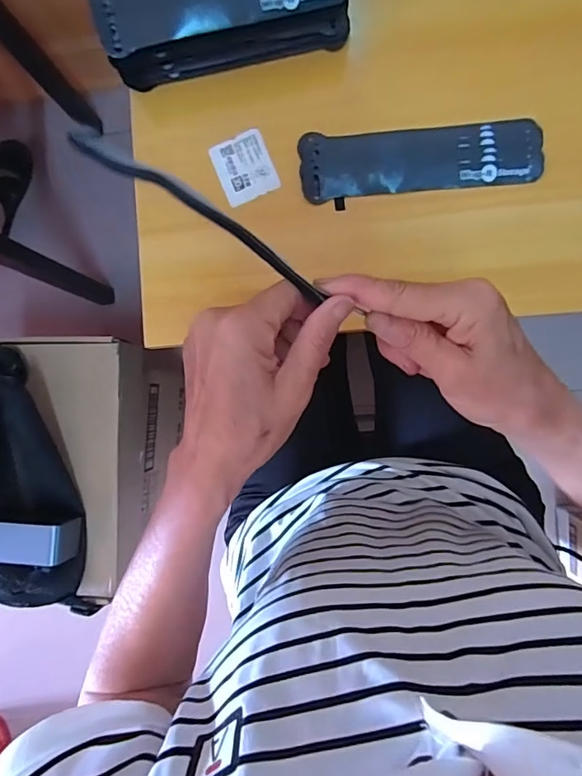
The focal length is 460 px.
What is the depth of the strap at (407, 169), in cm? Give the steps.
Edge pixels: (299, 174), (545, 157)
True size: about 21.3 cm
Size in the image = sqrt((545 - 299)^2 + (174 - 157)^2) = 247 px
Distance = focal length * true size / size in the image = 460 * 21.3 / 247 = 39.7 cm
